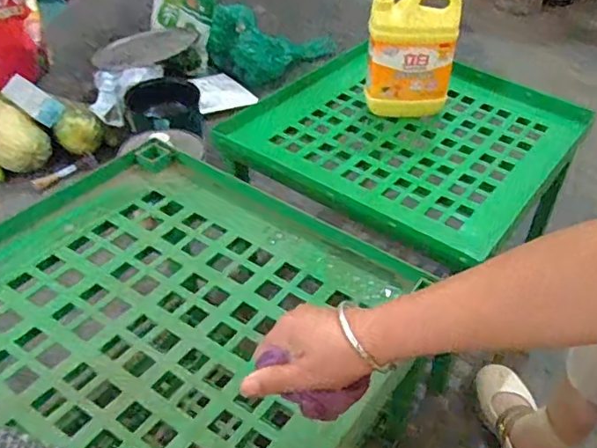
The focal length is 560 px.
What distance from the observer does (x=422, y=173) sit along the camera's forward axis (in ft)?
2.879

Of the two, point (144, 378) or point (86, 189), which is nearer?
point (144, 378)

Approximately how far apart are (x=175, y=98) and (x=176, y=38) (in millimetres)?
270

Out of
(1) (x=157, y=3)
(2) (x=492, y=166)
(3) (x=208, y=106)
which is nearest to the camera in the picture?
(2) (x=492, y=166)

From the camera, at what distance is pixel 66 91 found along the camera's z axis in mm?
1603

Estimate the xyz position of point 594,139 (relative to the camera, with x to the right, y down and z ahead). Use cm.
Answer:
(78.0, -22.4, 137.2)

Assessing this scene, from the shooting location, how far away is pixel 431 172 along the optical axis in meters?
0.877

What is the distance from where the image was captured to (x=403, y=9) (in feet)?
2.848

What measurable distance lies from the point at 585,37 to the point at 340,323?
6.509 ft

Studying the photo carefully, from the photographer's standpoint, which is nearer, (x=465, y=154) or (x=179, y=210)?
(x=179, y=210)

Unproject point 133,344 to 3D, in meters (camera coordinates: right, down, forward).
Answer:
(-0.170, 0.128, 0.614)

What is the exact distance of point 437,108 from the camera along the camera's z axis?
3.158ft

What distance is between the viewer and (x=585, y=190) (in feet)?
4.191

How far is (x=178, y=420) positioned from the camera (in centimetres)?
55.1

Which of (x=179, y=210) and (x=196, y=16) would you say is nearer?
(x=179, y=210)

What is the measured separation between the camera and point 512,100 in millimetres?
996

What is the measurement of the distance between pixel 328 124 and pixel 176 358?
0.521 m

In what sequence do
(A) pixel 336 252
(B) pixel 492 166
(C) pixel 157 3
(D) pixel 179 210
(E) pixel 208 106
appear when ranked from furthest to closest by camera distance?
(C) pixel 157 3, (E) pixel 208 106, (B) pixel 492 166, (D) pixel 179 210, (A) pixel 336 252

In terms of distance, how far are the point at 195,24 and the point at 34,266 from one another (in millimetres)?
1080

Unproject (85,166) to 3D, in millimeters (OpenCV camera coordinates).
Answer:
(-476, -129, 1369)

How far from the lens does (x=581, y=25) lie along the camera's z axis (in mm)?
1953

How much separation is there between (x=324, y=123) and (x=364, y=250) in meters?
0.358

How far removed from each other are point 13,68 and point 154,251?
107.1 centimetres
